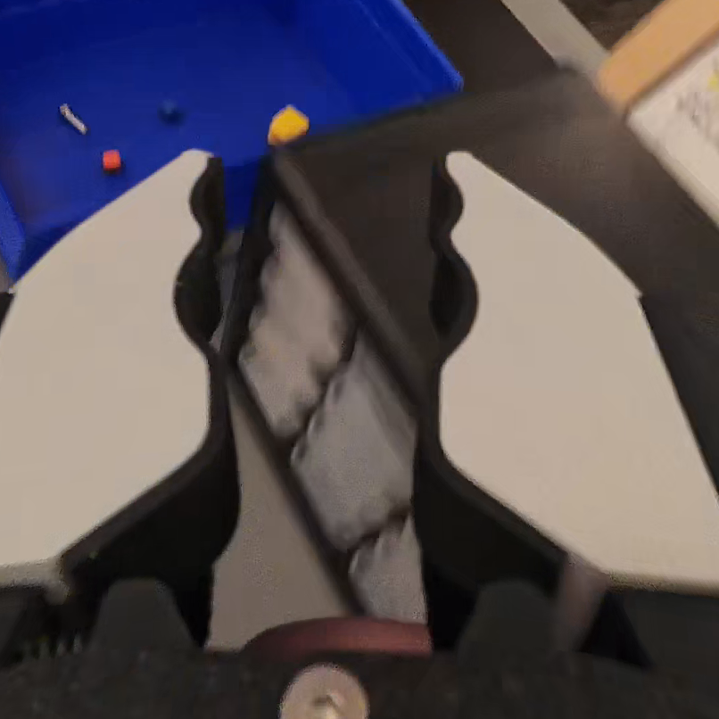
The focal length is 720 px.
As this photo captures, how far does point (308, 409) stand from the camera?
36.9cm

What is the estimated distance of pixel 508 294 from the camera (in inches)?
3.68

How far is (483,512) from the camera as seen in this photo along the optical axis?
0.072 meters

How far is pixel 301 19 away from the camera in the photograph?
549 millimetres

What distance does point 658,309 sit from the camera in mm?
92

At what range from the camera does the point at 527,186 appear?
0.272 meters

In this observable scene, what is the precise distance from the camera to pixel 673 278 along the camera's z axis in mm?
271

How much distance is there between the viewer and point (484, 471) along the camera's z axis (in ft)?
0.244
